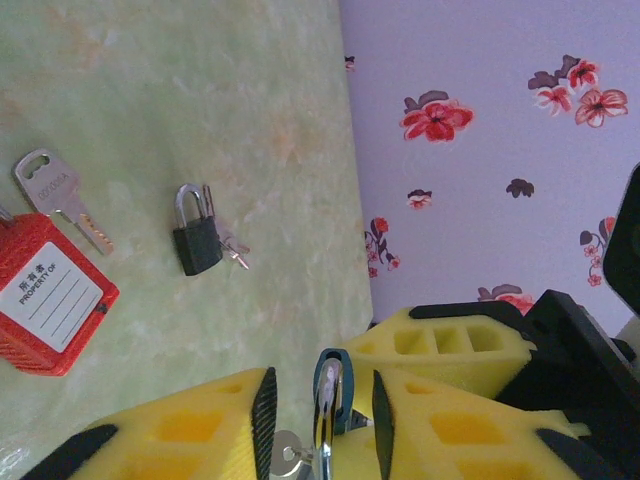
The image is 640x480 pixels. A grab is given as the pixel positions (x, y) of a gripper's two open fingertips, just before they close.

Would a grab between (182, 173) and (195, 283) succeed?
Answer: Yes

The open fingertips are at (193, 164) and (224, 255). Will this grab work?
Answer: No

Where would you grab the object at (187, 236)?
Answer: [[159, 230], [220, 229]]

